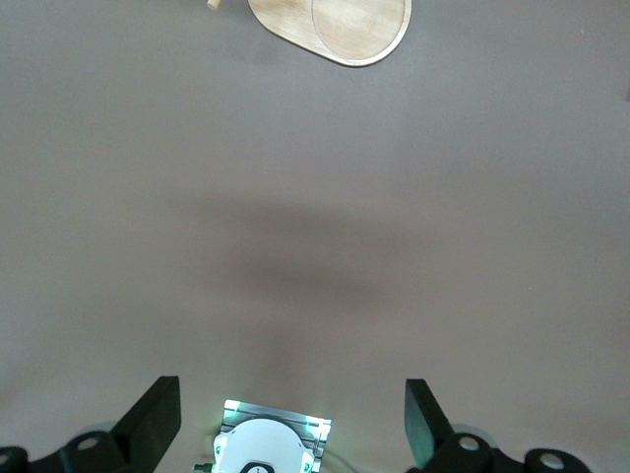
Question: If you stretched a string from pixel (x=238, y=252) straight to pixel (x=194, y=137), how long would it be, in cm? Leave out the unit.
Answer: 18.4

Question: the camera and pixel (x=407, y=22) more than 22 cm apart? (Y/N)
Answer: Y

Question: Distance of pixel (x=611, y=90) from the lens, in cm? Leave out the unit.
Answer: 50.9

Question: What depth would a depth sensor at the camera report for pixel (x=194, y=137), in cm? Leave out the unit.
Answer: 54.9

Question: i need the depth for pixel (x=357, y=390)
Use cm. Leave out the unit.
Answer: 67.0

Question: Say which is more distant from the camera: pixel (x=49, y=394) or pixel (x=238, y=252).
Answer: pixel (x=49, y=394)

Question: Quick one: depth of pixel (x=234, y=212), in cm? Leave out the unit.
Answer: 58.1

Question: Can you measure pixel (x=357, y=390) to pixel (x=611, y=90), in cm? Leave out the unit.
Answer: 59.1

